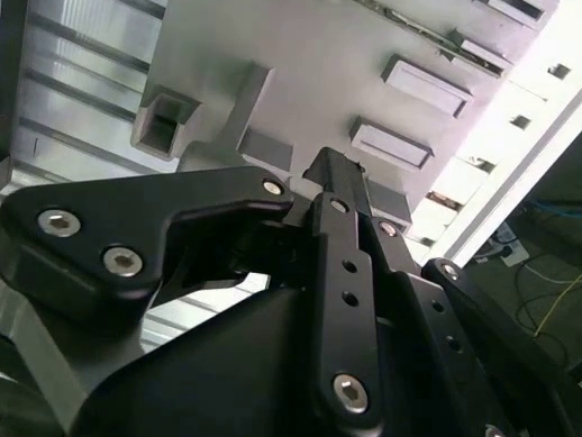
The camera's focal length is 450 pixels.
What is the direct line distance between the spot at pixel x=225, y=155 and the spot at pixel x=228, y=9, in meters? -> about 0.136 meters
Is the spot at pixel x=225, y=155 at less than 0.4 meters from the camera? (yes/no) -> yes
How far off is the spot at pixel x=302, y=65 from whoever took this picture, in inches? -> about 11.3 inches
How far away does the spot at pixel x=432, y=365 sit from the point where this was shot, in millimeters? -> about 81 millimeters
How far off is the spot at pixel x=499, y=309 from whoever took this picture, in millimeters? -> about 114 millimeters
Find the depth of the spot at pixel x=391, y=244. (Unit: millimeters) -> about 124 millimeters
